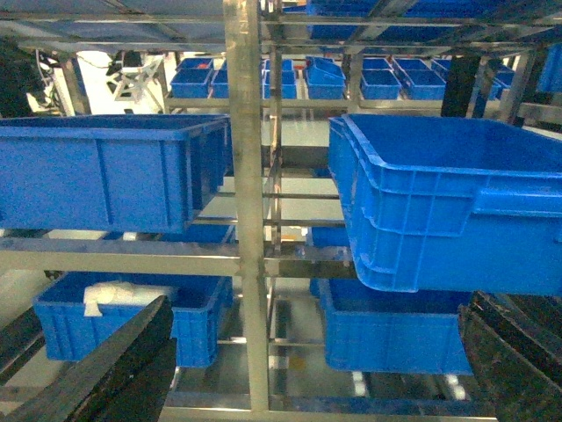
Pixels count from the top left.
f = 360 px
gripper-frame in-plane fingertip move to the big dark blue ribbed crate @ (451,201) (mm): 175 to the right; 116 down
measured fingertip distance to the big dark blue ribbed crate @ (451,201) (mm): 346
